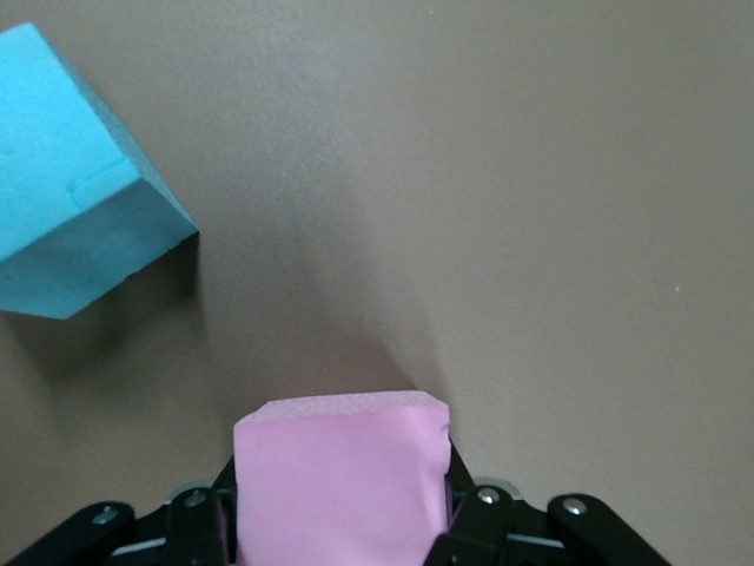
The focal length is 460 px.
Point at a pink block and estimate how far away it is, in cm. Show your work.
Location: (342, 472)
Endpoints: (237, 478), (443, 478)
Span in pixels = 443 - 237 = 206 px
Physical span: about 5.6 cm
Distance = focal length * physical span / span in pixels = 460 * 5.6 / 206 = 12.5 cm
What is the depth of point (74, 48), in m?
0.193
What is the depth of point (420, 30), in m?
0.213
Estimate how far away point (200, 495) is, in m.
0.114
